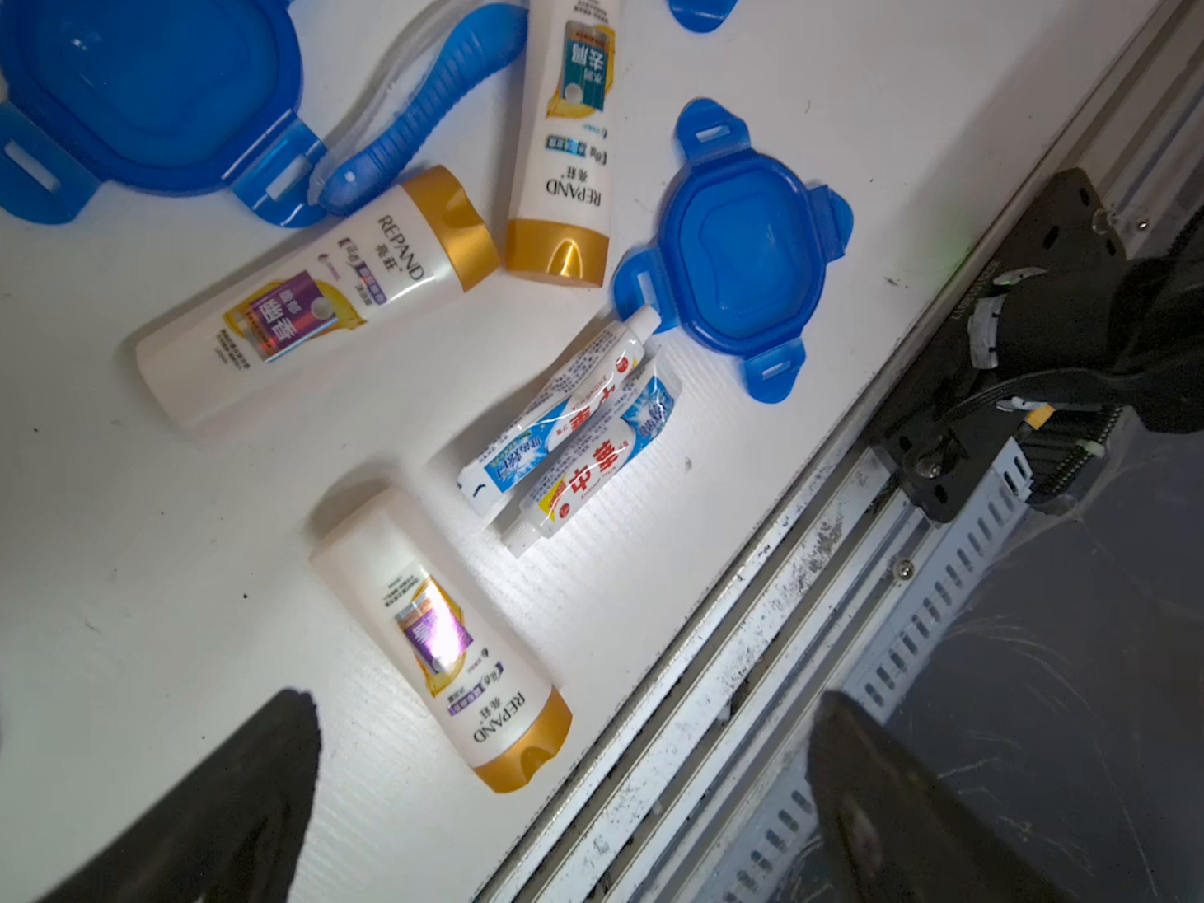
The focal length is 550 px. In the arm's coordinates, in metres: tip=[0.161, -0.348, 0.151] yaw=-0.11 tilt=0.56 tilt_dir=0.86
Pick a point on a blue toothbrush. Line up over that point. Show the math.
Blue toothbrush: pixel (433, 104)
Spot straight below the gripper: (452, 539)
Error right in the image ≈ -0.009 m
Error up in the image ≈ 0.152 m
Image right, in the arm's axes = (cos(yaw), sin(yaw)) = (cos(-0.11), sin(-0.11)) = (0.994, -0.110)
Image up, in the arm's axes = (-sin(yaw), cos(yaw)) = (0.110, 0.994)
Move = error right × image right + error up × image up = -0.009 × (0.994, -0.110) + 0.152 × (0.110, 0.994) = (0.008, 0.152) m
Target = tip + move = (0.161, -0.348) + (0.008, 0.152) = (0.169, -0.196) m
Length of the move = √(0.008² + 0.152²) = 0.152 m
Lined up already (within 0.02 m)? 0.152 ≥ 0.02, so no
